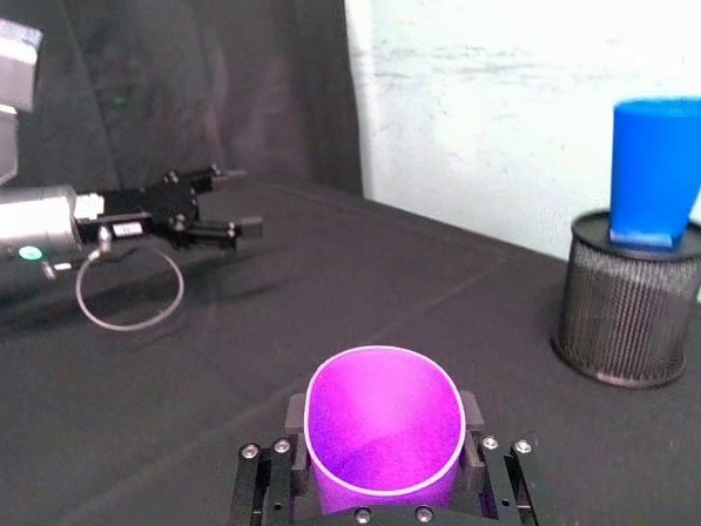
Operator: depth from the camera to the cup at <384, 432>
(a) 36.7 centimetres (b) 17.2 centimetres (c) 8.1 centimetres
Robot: (b)
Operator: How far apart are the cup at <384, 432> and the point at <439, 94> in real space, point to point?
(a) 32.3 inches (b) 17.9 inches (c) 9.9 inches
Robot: (a)
